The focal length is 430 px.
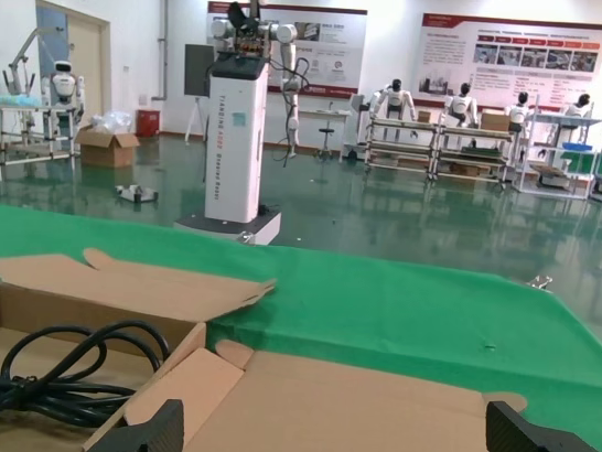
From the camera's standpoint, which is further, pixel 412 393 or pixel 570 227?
pixel 570 227

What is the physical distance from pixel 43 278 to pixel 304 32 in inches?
263.99

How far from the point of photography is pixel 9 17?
5044mm

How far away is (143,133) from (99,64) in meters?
1.19

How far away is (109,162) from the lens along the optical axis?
5.28 m

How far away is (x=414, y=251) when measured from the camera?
3.35 meters

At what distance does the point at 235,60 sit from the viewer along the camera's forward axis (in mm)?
2514

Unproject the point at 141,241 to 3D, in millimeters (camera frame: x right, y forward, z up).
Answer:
(-288, 780, -29)

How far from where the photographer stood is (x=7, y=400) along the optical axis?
0.33 meters

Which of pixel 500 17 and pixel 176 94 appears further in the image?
pixel 176 94

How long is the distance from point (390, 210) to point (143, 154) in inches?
141.86

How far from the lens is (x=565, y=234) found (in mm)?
4164

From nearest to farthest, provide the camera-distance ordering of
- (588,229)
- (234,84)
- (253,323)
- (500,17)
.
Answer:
(253,323), (234,84), (588,229), (500,17)

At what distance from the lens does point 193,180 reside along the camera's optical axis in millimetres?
4954

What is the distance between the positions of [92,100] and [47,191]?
2688mm

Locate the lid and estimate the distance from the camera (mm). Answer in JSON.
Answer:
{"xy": [355, 406], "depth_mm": 393}

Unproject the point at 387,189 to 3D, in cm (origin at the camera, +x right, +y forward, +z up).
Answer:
(105.7, 529.2, 45.0)

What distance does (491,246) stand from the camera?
3616mm
